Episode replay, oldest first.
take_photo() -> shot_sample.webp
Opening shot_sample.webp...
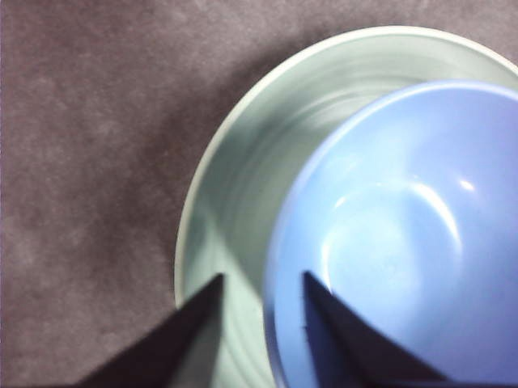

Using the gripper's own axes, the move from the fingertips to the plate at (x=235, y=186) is 1.3 cm left, 2.1 cm up and 3.8 cm forward.
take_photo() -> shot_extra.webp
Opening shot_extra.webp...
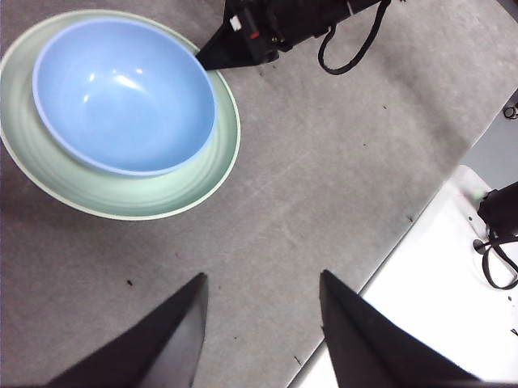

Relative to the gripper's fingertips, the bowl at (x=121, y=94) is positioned 13.3 cm left, 3.9 cm up and 24.5 cm forward.
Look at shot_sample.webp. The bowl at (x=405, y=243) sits 7.2 cm from the gripper's fingertips.
